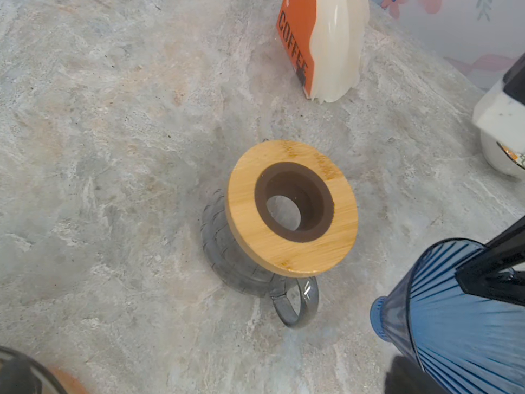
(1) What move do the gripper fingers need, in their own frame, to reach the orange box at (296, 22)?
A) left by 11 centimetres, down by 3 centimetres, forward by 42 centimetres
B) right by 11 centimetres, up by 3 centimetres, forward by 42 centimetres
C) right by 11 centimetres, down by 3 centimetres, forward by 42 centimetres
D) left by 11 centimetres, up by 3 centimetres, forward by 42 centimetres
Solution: B
